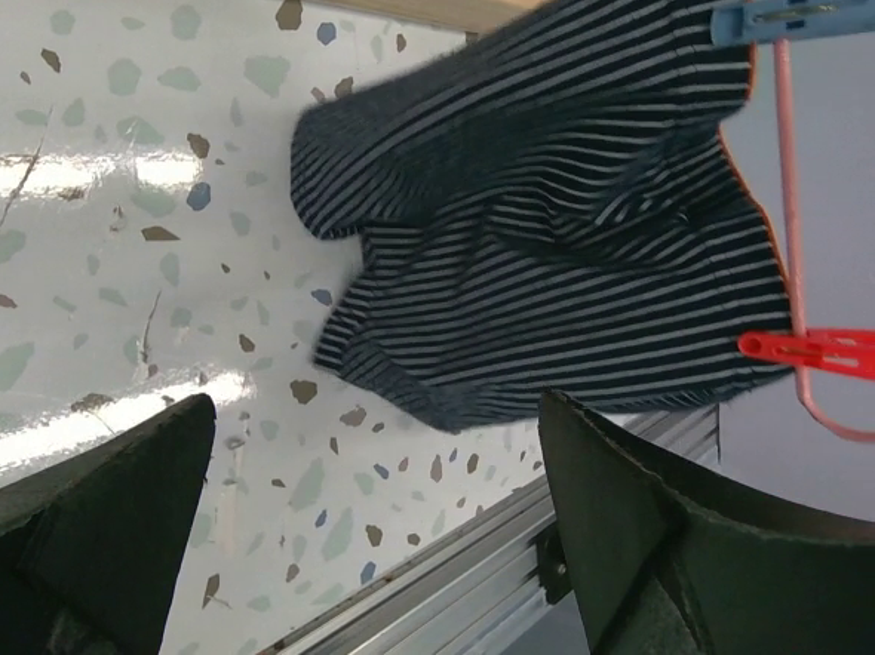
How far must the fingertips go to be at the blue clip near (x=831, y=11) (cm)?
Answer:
It measures 16.6 cm.
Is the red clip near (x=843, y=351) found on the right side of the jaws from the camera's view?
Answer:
Yep.
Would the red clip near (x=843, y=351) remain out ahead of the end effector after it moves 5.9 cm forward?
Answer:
Nope.
